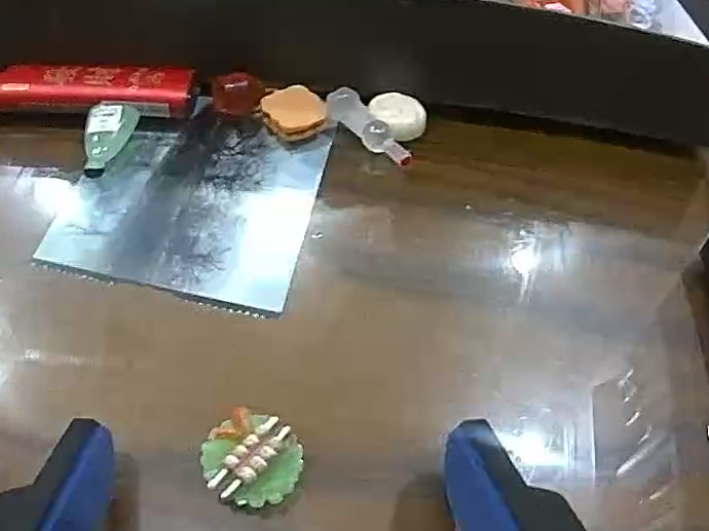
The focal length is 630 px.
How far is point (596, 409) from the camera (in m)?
0.135
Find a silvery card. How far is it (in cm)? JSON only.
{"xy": [190, 213], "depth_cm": 17.4}
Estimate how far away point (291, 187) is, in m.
0.180
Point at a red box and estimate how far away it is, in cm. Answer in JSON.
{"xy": [81, 85], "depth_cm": 18.9}
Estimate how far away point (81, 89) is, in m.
0.188
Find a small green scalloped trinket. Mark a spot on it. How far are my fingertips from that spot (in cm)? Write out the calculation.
Where the fingertips would meet: pixel (281, 432), depth ≈ 12.9 cm
Small green scalloped trinket: pixel (251, 458), depth ≈ 12.1 cm
Ahead = object depth - fingertip depth = 12.1 - 12.9 = -0.8 cm
Right of the fingertips ≈ -0.6 cm
Down from the fingertips ≈ 0.3 cm
Straight-line distance = √(ahead² + right² + down²) = √((-0.8)² + (-0.6)² + 0.3²) = 1.0 cm
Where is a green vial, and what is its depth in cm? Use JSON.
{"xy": [112, 133], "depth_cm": 17.9}
